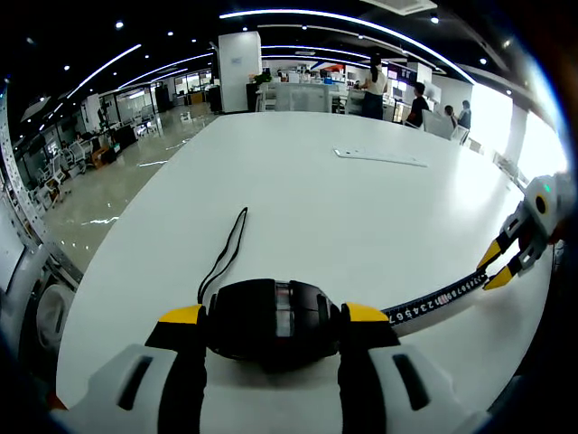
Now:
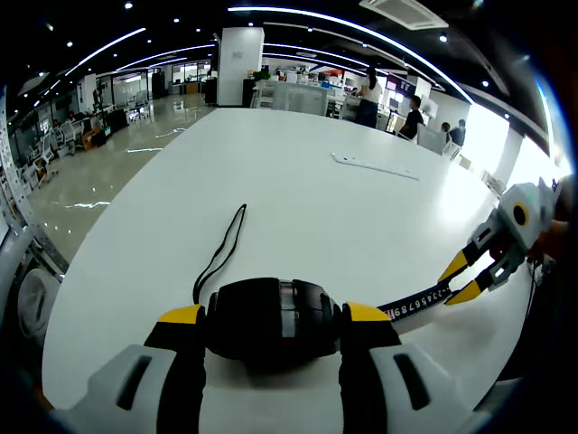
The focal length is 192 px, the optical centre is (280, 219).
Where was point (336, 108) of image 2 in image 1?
[341, 103]
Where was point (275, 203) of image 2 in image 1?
[278, 204]
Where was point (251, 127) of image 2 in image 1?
[254, 130]
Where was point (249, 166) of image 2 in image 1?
[252, 170]
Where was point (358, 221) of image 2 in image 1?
[364, 215]
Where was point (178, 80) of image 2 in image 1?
[182, 92]
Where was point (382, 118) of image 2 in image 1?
[388, 109]
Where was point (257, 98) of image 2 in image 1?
[262, 101]
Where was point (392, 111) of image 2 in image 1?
[397, 101]
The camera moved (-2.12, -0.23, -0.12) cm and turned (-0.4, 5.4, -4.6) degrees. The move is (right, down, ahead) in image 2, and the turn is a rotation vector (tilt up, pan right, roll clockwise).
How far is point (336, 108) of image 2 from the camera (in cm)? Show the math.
Same point in image 1: (341, 103)
Lens distortion: too large to triangulate
Estimated depth ≈ 319.9 cm
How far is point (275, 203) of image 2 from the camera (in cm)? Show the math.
Same point in image 1: (278, 204)
Lens distortion: small
Without the rotation = (278, 204) rotated by (0.4, -5.4, 4.6) degrees = (261, 202)
Disparity in x = 261 - 275 = -14 px
Pixels from centre = 261 - 280 = -19 px
Depth = (focal length × move right - pixels from centre × move ahead) / disparity = (192 × (-2.12) - (-19) × (-0.12)) / (-14) = (-407.04 - 2.28) / (-14) = -409.32 / (-14) = 29.2 cm
